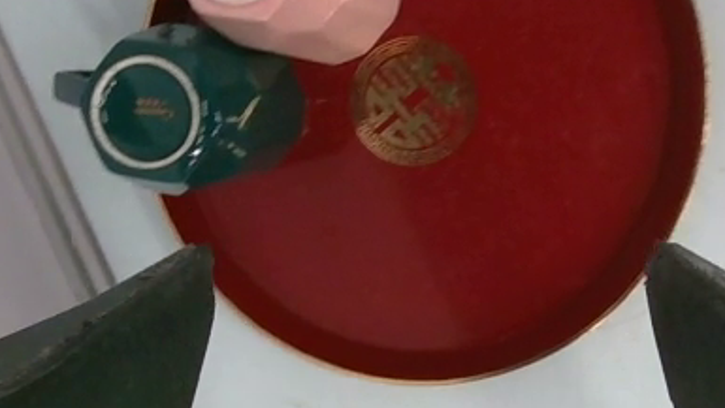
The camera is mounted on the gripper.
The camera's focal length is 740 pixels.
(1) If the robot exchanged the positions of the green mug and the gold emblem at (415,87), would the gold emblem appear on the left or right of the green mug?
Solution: Left.
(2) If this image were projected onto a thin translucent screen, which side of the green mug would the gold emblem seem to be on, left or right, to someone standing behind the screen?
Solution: Left.
